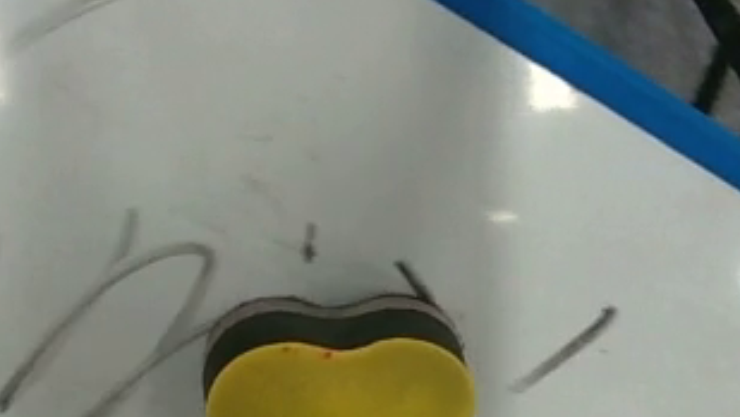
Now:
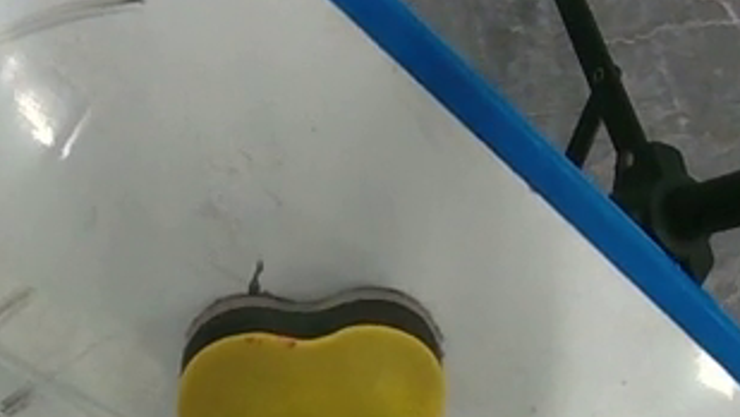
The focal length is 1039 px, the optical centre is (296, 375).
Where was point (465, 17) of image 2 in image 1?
out of view
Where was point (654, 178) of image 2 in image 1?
out of view
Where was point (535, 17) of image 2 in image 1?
out of view
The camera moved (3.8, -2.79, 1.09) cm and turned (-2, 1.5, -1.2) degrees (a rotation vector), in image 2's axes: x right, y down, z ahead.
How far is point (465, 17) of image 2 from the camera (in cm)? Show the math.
Match in image 1: out of view, so can't triangulate
Depth by eye: about 34.3 cm
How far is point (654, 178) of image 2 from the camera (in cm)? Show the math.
Match in image 1: out of view, so can't triangulate
Depth by eye: about 28.1 cm
